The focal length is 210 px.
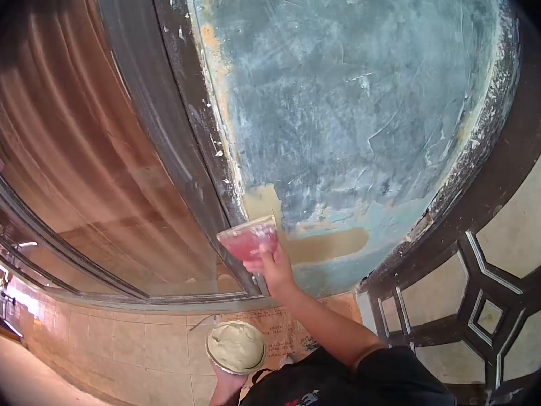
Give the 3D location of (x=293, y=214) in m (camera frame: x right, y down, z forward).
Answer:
(0.051, 0.024, 0.462)

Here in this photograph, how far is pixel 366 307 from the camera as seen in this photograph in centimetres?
117.6

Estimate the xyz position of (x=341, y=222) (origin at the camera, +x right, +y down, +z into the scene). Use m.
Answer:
(0.187, 0.050, 0.523)

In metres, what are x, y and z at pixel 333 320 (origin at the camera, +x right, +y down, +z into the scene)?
(0.128, 0.234, 0.354)

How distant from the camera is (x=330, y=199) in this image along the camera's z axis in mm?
438

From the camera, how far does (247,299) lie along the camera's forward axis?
1031mm

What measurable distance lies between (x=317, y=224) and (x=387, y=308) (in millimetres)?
927

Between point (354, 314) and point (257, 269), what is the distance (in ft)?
3.973

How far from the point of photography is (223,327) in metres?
0.445

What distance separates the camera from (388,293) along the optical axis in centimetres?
96.6

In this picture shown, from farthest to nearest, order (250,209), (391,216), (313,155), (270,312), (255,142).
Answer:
1. (270,312)
2. (391,216)
3. (250,209)
4. (313,155)
5. (255,142)

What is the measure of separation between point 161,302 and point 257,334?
83.2cm

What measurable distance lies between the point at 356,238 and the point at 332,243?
8.4 centimetres

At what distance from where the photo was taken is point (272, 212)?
1.451 ft

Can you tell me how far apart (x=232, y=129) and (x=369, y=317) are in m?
1.439

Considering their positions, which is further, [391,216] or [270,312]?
[270,312]

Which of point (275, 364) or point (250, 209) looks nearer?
point (250, 209)

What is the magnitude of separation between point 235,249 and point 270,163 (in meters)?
0.208

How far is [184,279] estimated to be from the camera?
1.392 m

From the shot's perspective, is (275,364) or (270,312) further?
(270,312)

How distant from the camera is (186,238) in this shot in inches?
41.48

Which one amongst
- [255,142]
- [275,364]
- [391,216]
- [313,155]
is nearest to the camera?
[255,142]

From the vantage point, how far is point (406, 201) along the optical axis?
0.499 m
